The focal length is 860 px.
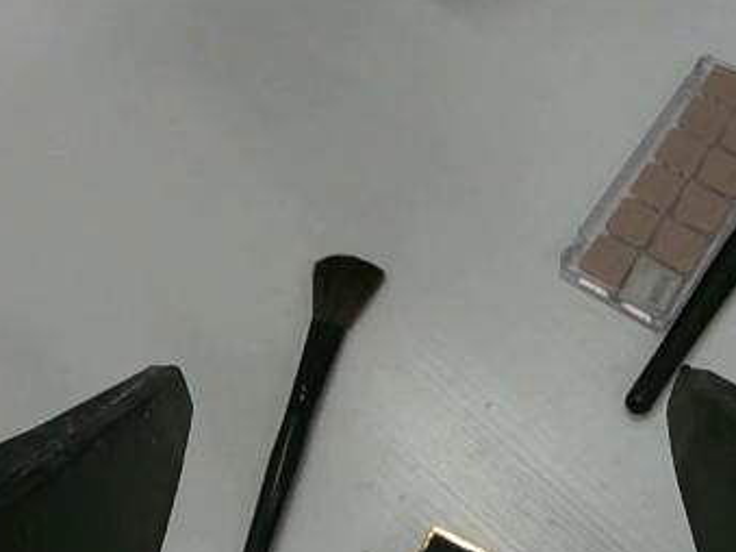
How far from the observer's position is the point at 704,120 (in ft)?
1.21

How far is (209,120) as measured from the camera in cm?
42.5

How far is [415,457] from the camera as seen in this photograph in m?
0.34

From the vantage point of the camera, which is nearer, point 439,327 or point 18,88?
point 439,327

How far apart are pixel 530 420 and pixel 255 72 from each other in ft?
0.73

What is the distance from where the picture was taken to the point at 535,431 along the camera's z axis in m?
0.33

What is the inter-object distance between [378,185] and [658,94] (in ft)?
0.45

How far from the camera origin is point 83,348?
0.38 m

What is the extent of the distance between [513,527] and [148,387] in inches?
8.59

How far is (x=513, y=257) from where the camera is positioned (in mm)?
366

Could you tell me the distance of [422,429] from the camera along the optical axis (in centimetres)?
34.0

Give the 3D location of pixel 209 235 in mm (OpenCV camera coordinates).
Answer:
(-72, -18, 396)

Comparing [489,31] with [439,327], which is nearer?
[439,327]

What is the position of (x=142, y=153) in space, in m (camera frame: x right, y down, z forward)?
(-0.109, -0.060, 0.423)

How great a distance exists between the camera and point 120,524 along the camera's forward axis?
12.1 cm

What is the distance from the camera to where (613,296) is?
13.54 inches

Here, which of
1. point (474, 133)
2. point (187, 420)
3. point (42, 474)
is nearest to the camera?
point (42, 474)

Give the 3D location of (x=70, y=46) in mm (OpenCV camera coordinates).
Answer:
(-157, -122, 462)

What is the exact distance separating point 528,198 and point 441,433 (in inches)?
4.42

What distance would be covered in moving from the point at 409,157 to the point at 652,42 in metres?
0.13

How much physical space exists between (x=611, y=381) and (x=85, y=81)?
0.30m

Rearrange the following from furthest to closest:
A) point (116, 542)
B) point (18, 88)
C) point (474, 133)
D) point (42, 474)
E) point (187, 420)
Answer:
point (18, 88) → point (474, 133) → point (187, 420) → point (116, 542) → point (42, 474)

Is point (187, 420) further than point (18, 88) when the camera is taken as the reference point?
No
